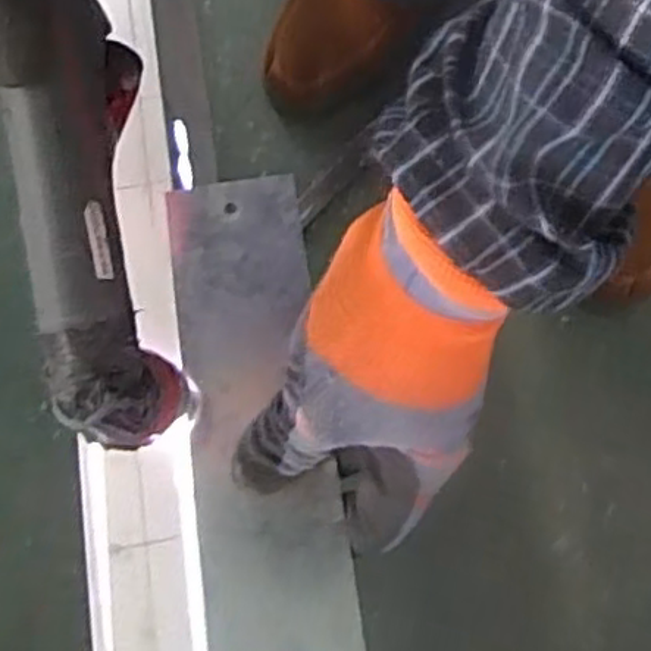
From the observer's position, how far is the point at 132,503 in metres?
0.37

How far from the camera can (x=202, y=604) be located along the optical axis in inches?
14.37

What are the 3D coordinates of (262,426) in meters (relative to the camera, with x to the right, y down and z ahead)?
(-0.024, 0.038, 0.357)

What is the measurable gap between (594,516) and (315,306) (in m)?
0.44

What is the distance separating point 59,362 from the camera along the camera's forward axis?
0.30 metres

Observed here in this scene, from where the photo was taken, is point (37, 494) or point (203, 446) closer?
point (203, 446)

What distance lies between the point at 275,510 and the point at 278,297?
0.09m

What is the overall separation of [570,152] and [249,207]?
0.18 metres

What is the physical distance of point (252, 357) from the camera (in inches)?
15.23

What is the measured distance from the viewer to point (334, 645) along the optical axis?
358 mm

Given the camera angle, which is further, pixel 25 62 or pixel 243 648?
pixel 243 648

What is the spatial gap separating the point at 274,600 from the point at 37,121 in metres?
0.20

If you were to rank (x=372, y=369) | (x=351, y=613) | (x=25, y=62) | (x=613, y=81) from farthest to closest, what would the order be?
(x=351, y=613) → (x=372, y=369) → (x=25, y=62) → (x=613, y=81)

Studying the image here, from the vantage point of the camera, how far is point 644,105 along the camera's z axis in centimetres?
22.6

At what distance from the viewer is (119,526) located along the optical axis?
0.37 m

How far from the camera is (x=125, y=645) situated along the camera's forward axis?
1.198ft

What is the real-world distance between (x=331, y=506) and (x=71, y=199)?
161mm

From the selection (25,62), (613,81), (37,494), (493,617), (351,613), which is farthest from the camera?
(37,494)

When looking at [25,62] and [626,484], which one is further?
[626,484]

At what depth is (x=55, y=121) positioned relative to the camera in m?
0.28

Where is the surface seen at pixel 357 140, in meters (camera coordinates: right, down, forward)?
(0.028, -0.158, 0.747)

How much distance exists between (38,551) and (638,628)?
450 mm

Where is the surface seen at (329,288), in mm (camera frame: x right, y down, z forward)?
(2, -14, 315)
